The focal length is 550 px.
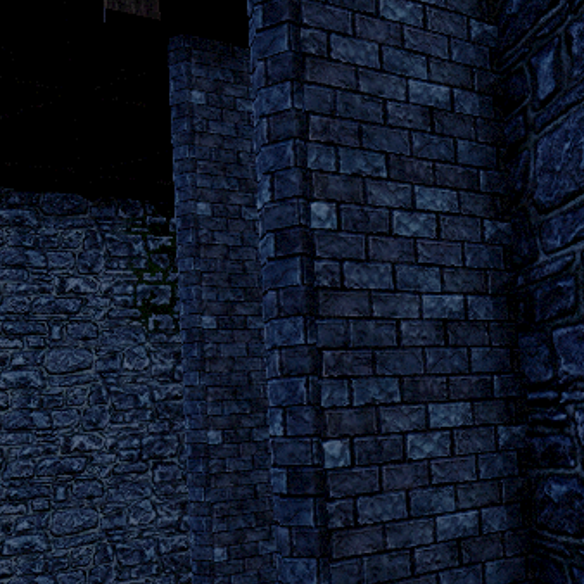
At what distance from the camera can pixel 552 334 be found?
361 centimetres

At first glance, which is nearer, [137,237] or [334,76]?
[334,76]

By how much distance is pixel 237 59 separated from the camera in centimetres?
838

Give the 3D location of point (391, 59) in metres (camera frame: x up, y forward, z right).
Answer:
(1.54, 4.05, 0.70)

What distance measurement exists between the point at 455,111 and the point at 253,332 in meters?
4.23

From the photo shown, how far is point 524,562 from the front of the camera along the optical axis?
3.54m

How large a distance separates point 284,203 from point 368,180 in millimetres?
592

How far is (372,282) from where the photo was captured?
364cm

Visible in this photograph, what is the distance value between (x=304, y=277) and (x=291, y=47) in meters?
1.47

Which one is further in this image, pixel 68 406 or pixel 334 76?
pixel 68 406

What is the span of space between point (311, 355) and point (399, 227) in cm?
108

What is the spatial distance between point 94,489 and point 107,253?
530 cm

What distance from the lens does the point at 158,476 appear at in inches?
492

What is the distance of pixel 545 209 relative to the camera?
12.4ft

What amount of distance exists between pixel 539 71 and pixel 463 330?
6.04 feet

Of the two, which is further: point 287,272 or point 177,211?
point 177,211

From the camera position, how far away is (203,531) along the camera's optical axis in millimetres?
6826

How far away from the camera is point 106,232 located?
13.5m

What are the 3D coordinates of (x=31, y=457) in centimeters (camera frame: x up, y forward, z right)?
(-355, 1187, -544)

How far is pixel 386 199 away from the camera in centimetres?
380

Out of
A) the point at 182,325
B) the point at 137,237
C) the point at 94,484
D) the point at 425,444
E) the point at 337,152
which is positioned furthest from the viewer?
the point at 137,237

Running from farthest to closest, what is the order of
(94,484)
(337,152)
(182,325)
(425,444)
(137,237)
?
(137,237)
(94,484)
(182,325)
(337,152)
(425,444)

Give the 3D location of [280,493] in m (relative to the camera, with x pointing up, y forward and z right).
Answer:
(-1.27, 3.34, -0.07)
